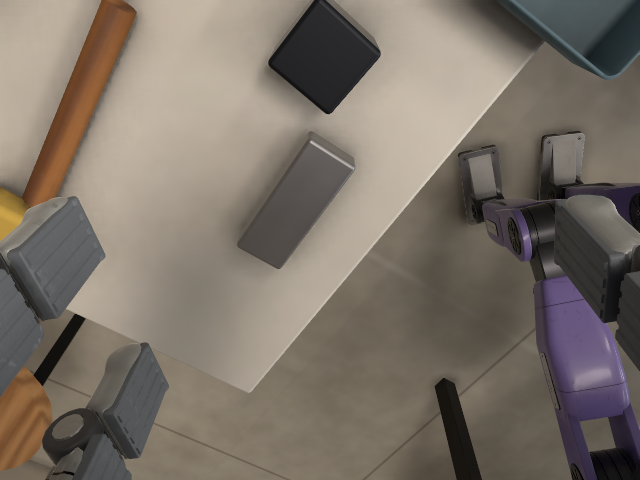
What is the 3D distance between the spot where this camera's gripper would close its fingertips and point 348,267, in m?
0.375

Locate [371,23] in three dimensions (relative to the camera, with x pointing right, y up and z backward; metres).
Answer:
(0.041, 0.172, -0.410)

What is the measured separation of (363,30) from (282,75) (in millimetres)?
73

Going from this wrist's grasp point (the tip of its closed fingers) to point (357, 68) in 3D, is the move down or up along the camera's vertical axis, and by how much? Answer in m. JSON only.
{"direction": "up", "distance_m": 0.131}

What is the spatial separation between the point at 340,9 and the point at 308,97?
6.8 cm

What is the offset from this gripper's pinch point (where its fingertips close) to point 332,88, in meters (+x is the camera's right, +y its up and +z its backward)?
(0.006, 0.119, -0.223)

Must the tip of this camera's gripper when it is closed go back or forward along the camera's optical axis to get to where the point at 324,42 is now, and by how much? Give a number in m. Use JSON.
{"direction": "forward", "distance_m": 0.207}

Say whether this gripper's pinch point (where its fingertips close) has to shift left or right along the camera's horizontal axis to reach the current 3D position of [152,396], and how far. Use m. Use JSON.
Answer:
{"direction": "left", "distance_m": 0.057}

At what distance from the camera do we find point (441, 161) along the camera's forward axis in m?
0.468

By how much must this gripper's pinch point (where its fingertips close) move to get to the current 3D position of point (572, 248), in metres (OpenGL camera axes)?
(0.062, 0.006, 0.020)

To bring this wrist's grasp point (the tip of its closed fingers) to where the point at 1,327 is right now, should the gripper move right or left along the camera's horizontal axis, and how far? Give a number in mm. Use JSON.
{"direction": "left", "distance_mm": 70}

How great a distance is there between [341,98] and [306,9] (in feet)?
0.214

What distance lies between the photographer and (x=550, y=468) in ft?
6.313

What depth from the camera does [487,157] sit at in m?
1.281

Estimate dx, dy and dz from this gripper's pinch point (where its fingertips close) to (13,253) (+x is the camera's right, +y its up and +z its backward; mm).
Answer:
(-73, 5, 36)

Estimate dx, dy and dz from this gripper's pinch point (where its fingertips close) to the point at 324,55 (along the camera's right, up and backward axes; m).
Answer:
(0.000, 0.139, -0.211)

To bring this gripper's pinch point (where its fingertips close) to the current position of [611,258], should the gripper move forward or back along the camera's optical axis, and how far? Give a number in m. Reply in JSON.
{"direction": "back", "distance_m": 0.038}

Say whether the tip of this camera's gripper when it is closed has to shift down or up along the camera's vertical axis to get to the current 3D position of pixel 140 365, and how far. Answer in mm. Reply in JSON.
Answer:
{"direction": "down", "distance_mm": 32}

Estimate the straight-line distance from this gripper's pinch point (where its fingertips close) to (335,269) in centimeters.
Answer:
37.5

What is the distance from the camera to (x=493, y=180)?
1.294 metres
